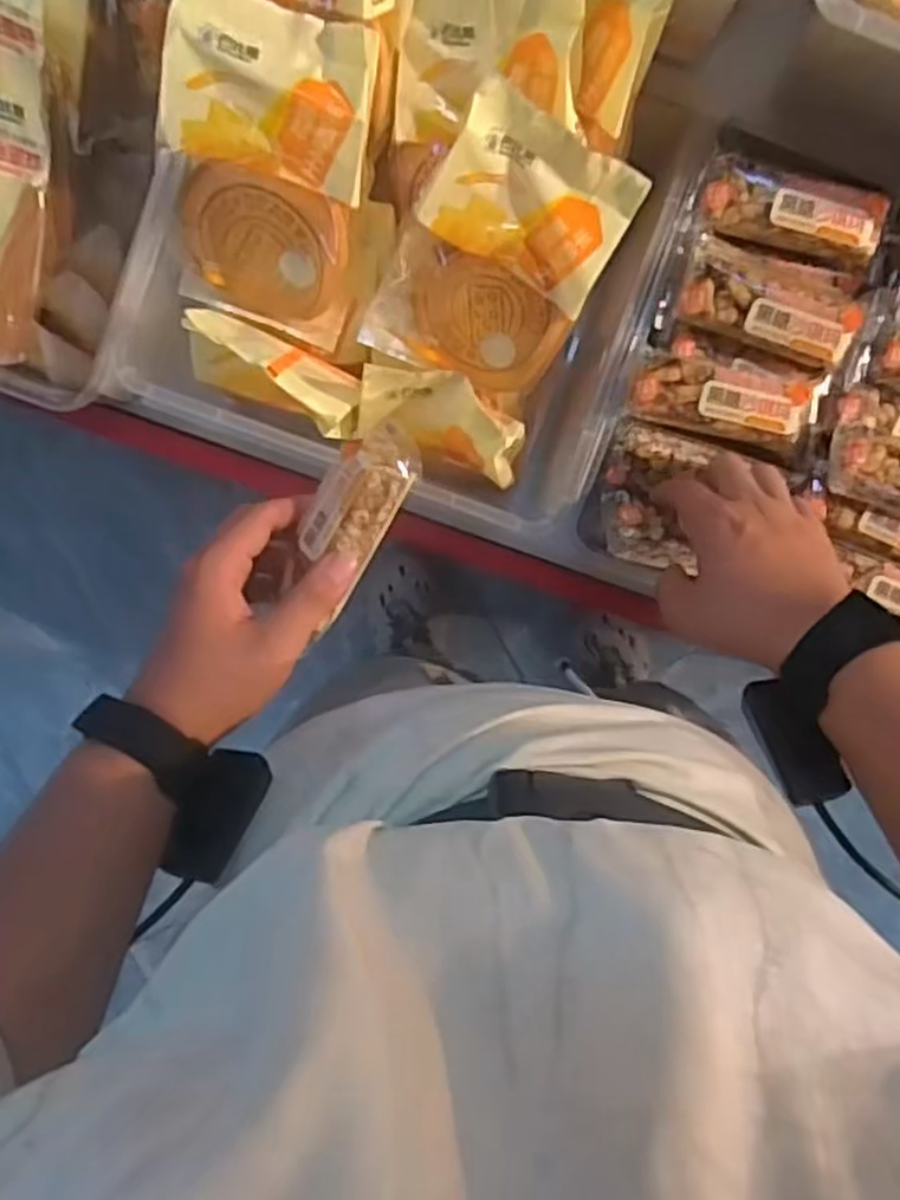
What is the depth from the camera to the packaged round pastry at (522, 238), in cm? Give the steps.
Opposite edges: (525, 97), (386, 357)
Actual span parallel to the image plane ≈ 17.3 cm
Span in pixels = sqrt((525 - 386)^2 + (357 - 97)^2) = 295 px
Focal length ≈ 850 px
Depth = focal length * actual span / span in pixels = 850 * 17.3 / 295 = 49.8 cm
